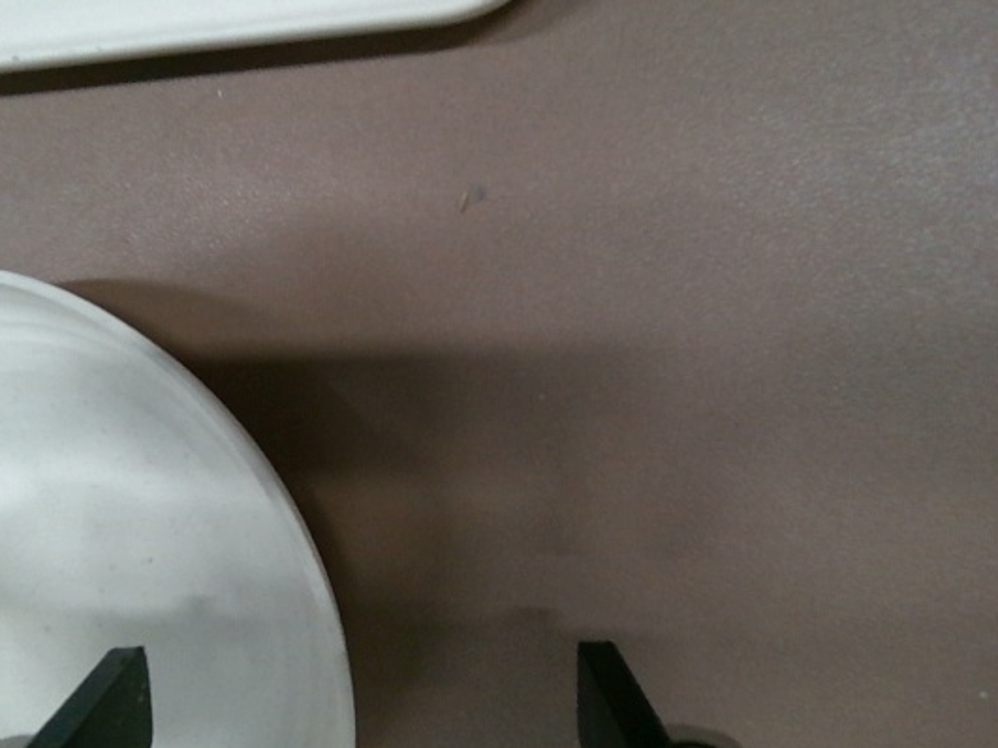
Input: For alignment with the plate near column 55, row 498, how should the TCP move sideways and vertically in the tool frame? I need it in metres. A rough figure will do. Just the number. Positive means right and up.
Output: -0.08, 0.03
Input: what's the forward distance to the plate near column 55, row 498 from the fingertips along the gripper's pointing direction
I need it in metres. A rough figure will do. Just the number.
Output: 0.03
